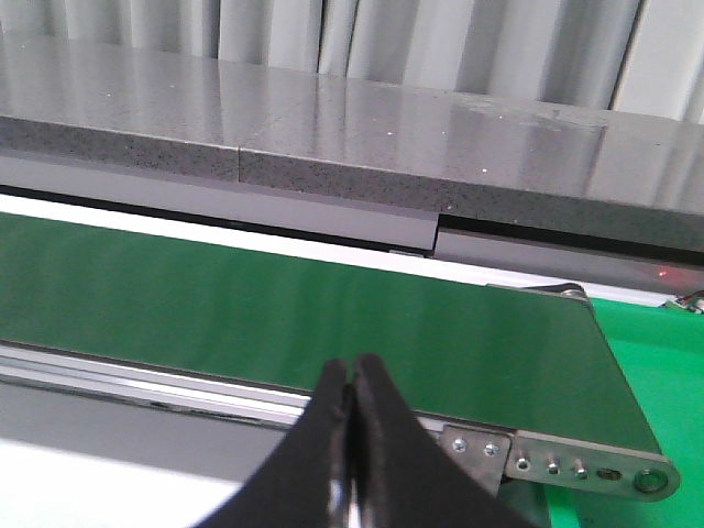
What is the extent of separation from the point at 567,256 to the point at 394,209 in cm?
19.3

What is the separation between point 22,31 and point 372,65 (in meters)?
0.75

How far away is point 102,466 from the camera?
12.31 inches

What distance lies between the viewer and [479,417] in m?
0.28

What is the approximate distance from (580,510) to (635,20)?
39.39 inches

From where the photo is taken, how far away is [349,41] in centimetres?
109.9

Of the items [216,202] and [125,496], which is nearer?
[125,496]

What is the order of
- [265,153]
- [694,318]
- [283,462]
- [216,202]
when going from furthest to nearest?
[216,202], [265,153], [694,318], [283,462]

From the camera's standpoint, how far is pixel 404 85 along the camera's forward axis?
1084mm

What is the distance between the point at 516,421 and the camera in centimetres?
27.7

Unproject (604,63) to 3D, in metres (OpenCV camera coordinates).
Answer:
(0.492, -0.362, 1.051)

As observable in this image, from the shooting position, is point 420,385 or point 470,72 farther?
point 470,72

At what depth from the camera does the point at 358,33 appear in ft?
3.53

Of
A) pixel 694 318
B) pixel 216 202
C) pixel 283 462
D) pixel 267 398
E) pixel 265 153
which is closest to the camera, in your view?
pixel 283 462

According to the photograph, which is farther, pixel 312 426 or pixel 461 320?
pixel 461 320

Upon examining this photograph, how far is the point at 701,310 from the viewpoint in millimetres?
535

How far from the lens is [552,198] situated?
54.5cm

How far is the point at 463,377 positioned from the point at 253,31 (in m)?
1.02

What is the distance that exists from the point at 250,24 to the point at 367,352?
99.6 centimetres

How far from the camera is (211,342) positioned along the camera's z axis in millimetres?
310

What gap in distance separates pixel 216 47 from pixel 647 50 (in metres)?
0.85

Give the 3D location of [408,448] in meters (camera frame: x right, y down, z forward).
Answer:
(0.009, 0.028, 0.078)

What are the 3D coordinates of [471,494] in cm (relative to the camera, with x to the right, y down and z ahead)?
(1.5, 3.0, 6.7)
